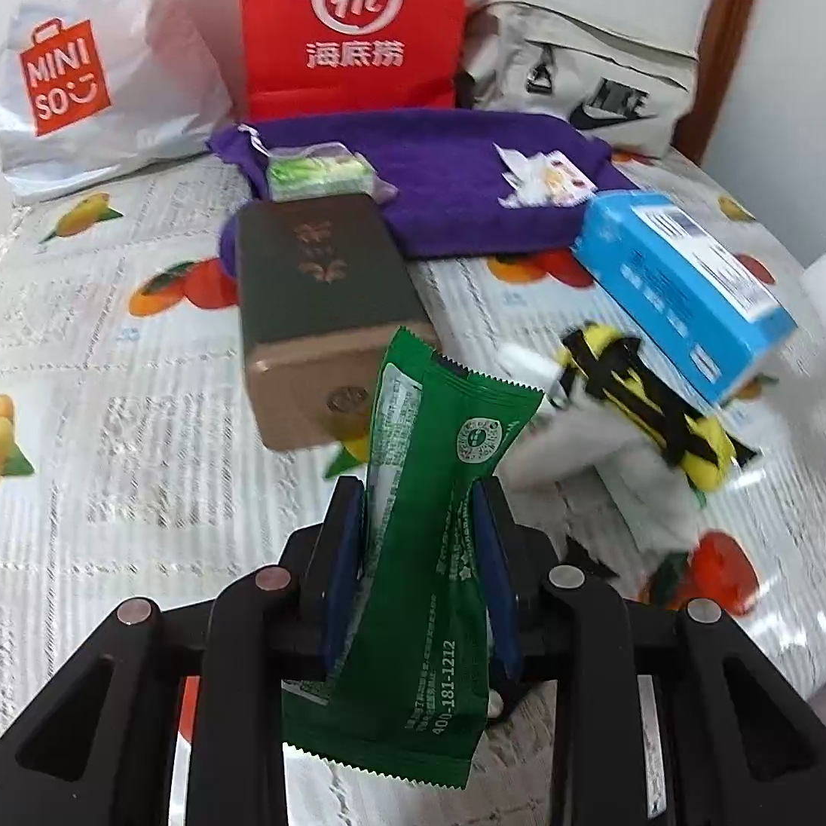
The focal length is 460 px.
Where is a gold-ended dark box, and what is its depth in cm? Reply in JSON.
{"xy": [319, 310], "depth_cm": 18.4}
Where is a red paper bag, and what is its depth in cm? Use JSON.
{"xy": [353, 8], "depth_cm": 34.8}
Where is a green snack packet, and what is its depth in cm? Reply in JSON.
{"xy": [425, 573], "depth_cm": 10.2}
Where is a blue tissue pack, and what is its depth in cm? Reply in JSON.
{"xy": [681, 279], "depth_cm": 24.7}
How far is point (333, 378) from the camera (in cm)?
18.2
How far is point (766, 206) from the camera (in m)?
0.571
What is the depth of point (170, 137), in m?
0.352
